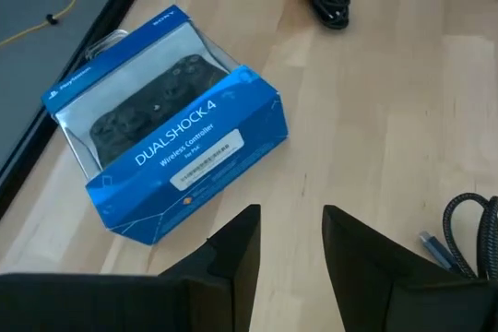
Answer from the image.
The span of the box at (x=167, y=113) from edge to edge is 0.169 m.
